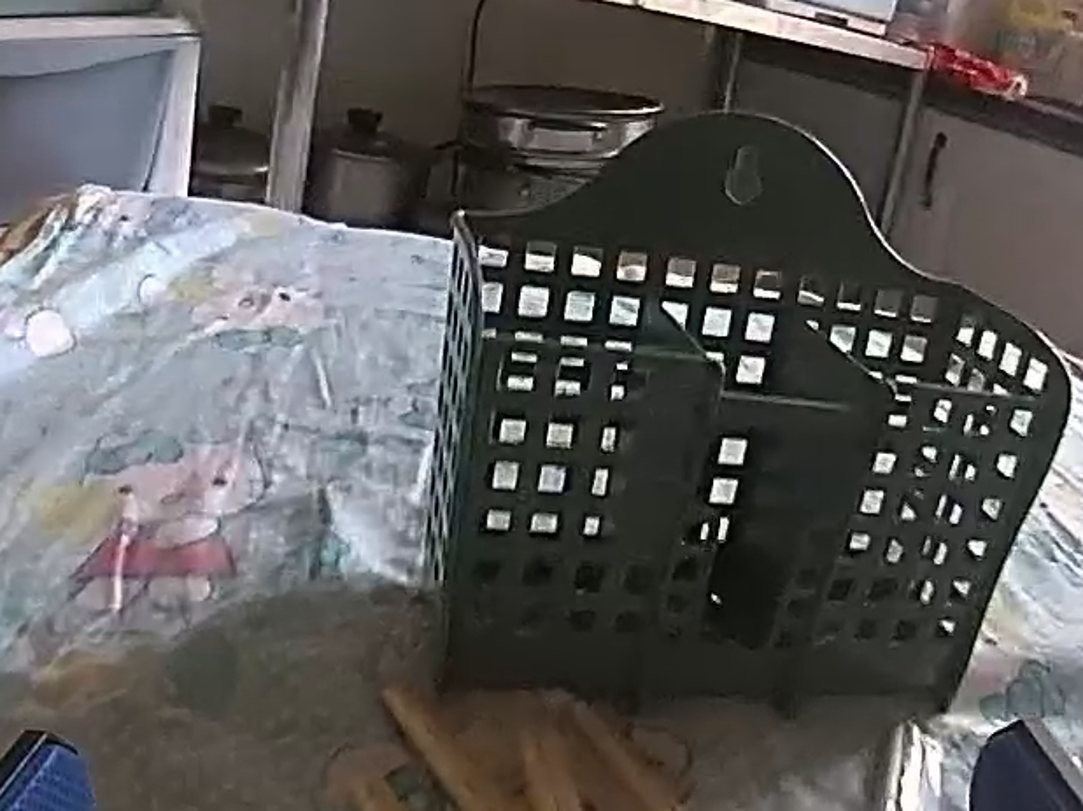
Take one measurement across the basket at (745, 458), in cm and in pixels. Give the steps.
Physical size ≈ 17.5 cm
Edge pixels: (731, 695), (778, 124)
Size in the image = √((778 - 731)² + (695 - 124)²) = 573 px
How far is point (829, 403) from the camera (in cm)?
30.0
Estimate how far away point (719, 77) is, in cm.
180.9
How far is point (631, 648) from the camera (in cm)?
30.4
